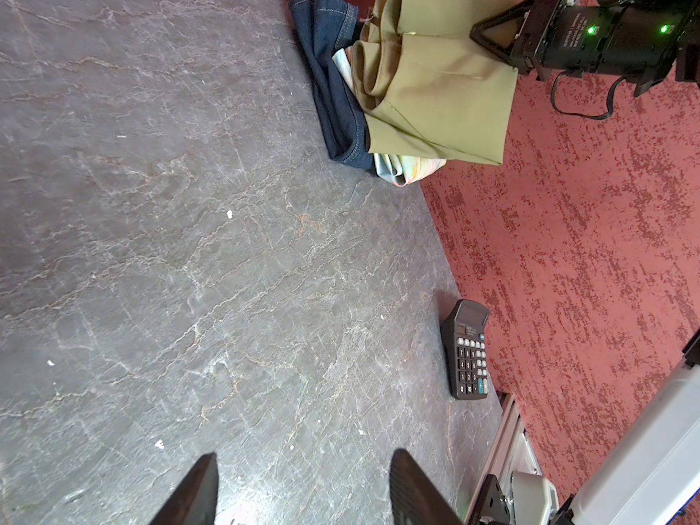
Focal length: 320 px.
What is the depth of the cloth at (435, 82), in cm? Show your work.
Real span ≈ 20.8 cm
Endpoints: (353, 82), (515, 82)
Span in the image = 515 - 353 = 162 px
Distance = focal length × real span / span in the image = 320 × 20.8 / 162 = 41.1 cm
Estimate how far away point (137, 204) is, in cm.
24.3
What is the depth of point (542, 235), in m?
0.566
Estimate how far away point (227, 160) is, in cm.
31.3
